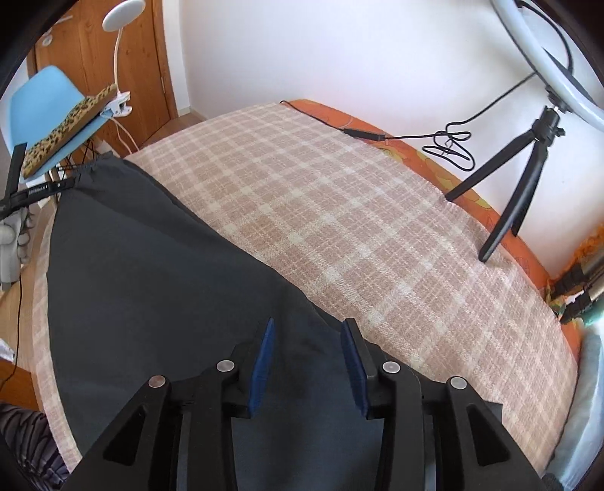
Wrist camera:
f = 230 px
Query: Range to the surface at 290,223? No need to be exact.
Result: About 22 cm.
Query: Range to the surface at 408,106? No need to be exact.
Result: About 30 cm.
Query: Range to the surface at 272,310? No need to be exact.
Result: About 15 cm.
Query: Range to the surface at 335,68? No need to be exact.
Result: About 35 cm.
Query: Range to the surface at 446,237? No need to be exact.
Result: About 22 cm.
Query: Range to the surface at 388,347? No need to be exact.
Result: About 16 cm.
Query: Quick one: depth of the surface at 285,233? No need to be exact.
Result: About 21 cm.
